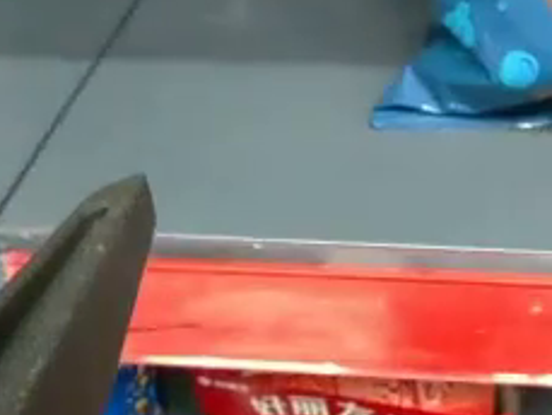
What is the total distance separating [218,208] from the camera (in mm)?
314

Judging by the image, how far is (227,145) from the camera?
344 mm

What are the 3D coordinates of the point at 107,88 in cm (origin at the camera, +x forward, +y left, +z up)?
(38.6, 7.5, 5.5)

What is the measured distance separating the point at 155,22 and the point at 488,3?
0.626 ft

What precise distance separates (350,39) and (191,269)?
0.164 meters

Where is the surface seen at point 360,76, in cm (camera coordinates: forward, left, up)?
(37.7, -4.1, 6.2)

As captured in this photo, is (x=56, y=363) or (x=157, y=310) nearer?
(x=56, y=363)

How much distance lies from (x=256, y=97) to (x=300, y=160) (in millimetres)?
51

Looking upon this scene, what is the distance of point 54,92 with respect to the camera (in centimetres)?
38.7

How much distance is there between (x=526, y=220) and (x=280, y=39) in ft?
0.561

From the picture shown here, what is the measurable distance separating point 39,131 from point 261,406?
329 mm

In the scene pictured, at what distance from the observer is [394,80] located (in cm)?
34.9

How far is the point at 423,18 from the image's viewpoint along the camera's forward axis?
0.411m

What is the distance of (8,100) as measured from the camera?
38.6 cm

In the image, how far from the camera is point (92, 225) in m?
0.113

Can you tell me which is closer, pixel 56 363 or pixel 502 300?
pixel 56 363

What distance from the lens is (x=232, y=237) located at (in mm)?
301

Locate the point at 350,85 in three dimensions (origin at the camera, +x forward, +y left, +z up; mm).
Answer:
(370, -36, 56)

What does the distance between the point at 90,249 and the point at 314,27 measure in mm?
324

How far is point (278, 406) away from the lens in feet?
2.026
